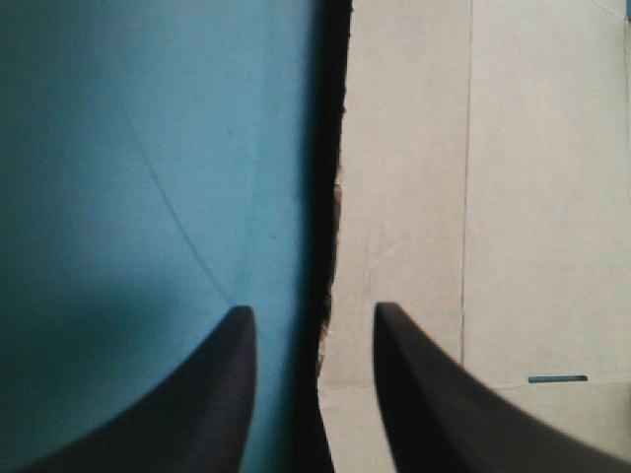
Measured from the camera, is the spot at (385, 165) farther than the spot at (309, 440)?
yep
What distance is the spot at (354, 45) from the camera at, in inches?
about 9.4 inches
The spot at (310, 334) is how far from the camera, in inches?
about 8.3 inches
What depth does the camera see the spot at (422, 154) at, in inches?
about 10.3 inches
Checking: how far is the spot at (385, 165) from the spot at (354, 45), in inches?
about 2.4 inches
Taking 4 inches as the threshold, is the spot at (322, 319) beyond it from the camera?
yep
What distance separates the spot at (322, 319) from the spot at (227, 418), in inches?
about 5.3 inches
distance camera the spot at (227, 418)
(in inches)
about 3.3 inches
